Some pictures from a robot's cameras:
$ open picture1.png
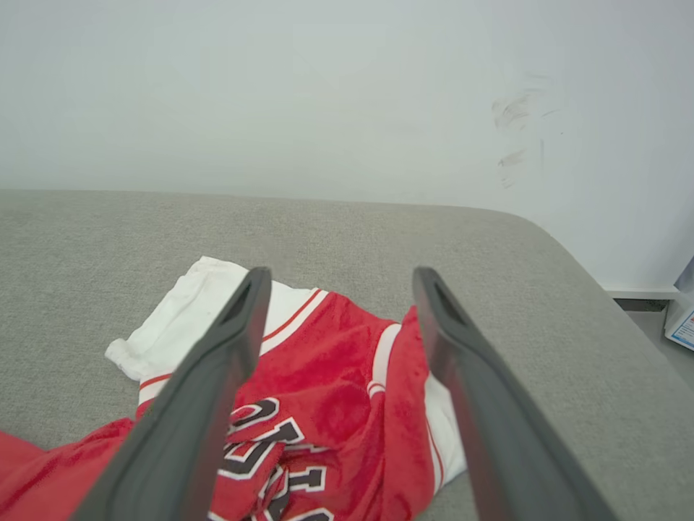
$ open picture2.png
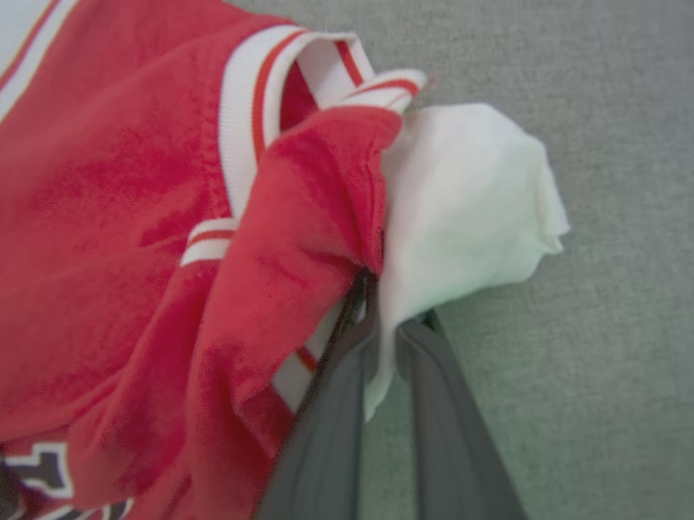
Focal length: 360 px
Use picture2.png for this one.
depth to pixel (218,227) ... 0.094 m
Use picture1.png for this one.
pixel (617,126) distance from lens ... 0.635 m
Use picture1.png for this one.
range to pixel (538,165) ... 0.669 m
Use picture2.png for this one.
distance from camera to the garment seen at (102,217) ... 0.108 m
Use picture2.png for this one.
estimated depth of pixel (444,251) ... 0.085 m
